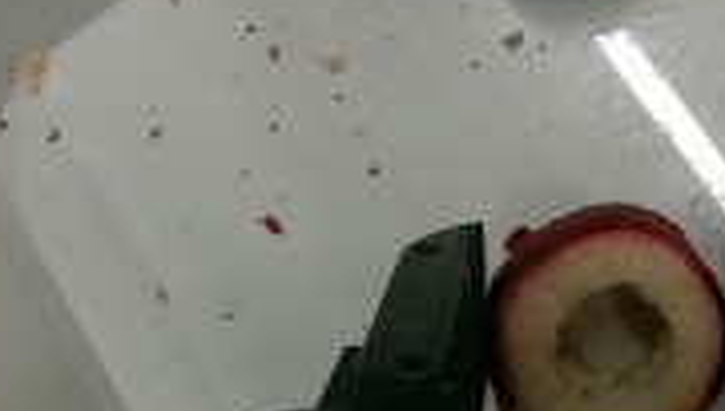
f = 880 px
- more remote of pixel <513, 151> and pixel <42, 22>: pixel <42, 22>
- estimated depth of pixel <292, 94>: 5.2 inches
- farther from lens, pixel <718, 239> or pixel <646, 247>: pixel <718, 239>
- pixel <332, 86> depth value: 5.1 inches
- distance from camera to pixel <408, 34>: 5.0 inches
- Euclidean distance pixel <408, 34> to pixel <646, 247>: 2.3 inches
